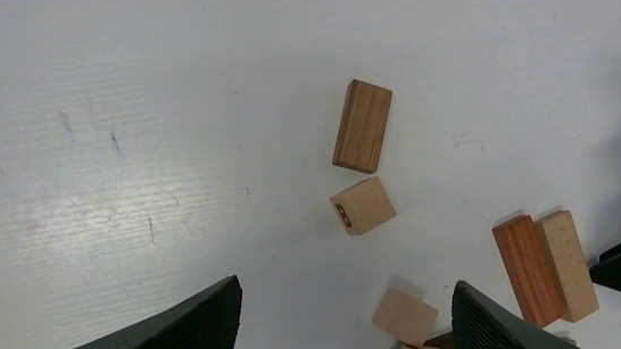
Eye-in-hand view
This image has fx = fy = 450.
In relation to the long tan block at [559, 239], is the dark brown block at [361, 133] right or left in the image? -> left
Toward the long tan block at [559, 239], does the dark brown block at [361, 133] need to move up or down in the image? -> down
